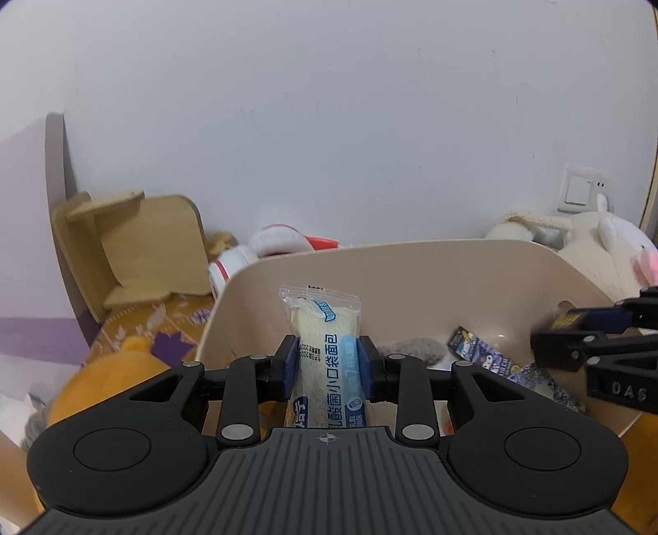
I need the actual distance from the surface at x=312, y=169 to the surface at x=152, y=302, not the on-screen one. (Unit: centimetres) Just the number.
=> 28
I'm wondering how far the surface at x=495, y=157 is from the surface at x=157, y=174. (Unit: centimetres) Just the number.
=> 47
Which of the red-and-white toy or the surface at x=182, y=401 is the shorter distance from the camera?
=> surface at x=182, y=401
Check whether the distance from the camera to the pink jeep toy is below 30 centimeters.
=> Not in view
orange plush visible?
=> Yes
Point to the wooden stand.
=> x=136, y=247
